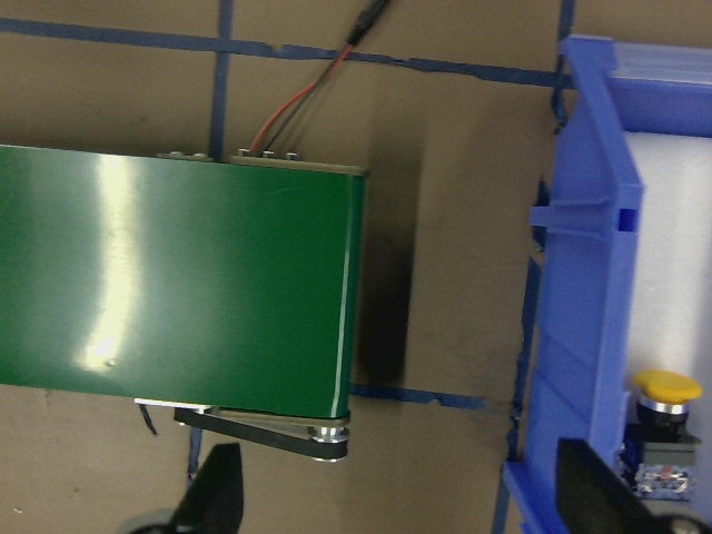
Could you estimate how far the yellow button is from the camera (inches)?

12.7 inches

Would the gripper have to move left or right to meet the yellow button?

Right

